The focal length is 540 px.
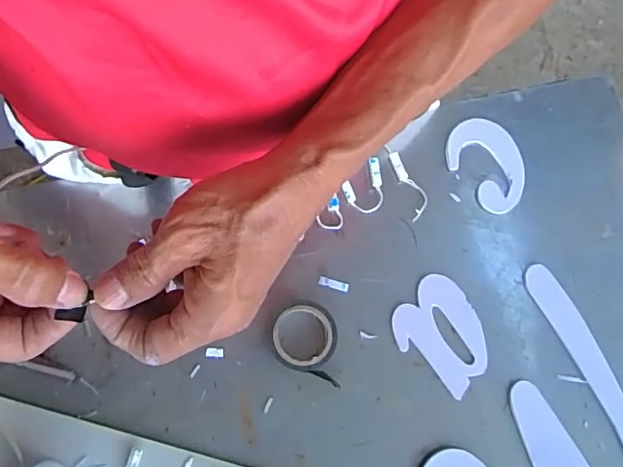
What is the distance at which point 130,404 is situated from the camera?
432 millimetres

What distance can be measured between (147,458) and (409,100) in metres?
0.334

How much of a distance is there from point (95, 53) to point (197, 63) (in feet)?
0.153

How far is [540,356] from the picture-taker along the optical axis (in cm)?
47.5

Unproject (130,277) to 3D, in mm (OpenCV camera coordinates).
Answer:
(-92, 22, 269)

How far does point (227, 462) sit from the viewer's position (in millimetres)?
429

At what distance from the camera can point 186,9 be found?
22.8cm

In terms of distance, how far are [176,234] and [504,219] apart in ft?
1.127

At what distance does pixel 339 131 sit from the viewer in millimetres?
269

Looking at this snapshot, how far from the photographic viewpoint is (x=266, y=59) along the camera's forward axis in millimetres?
257

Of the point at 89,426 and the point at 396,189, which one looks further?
the point at 396,189

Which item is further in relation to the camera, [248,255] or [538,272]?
[538,272]

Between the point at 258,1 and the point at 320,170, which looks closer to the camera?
the point at 258,1

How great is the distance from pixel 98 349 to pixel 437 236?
0.307 meters

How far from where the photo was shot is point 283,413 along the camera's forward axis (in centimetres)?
44.5

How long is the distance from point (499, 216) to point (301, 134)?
0.286m

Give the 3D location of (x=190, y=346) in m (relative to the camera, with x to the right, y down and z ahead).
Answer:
(-0.060, 0.057, 0.268)

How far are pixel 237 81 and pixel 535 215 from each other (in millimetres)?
341

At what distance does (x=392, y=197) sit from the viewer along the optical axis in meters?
0.491

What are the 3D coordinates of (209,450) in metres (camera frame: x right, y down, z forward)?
(-0.082, 0.174, 0.430)

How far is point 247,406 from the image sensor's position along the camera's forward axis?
1.455 feet

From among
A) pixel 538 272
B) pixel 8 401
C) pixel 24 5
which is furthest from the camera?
pixel 538 272

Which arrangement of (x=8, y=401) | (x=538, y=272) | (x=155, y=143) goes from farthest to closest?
(x=538, y=272) > (x=8, y=401) > (x=155, y=143)
